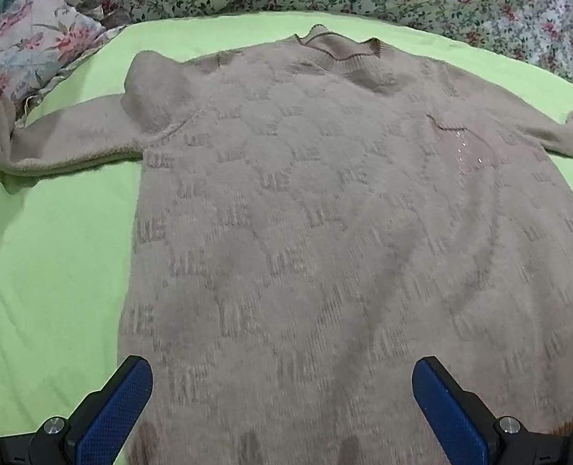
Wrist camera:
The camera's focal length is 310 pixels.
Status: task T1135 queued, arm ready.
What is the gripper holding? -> Nothing visible between its fingers
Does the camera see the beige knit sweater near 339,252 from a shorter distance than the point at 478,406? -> No
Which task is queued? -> T1135
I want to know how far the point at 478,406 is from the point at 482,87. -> Approximately 19.6 inches.
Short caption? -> Knit top laid flat on green fabric
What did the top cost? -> Can't tell from the photo
